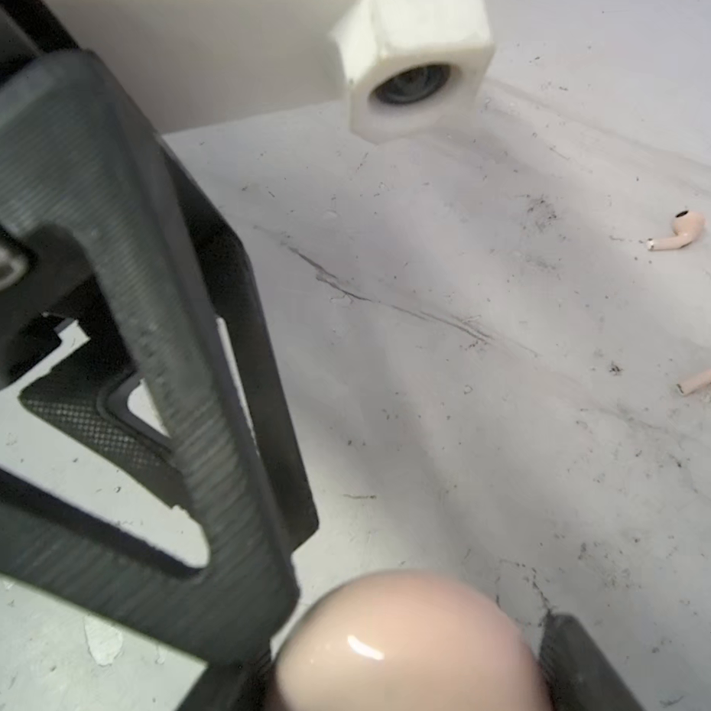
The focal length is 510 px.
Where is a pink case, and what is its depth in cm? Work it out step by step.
Location: (407, 699)
Edge pixels: (266, 697), (549, 697)
Size in the image = 549 - 266 = 283 px
True size ~ 4.4 cm
Distance from the camera = focal length * true size / size in the image = 510 * 4.4 / 283 = 7.9 cm
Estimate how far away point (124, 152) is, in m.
0.068
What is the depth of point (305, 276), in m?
0.269
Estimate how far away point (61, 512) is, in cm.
7.5
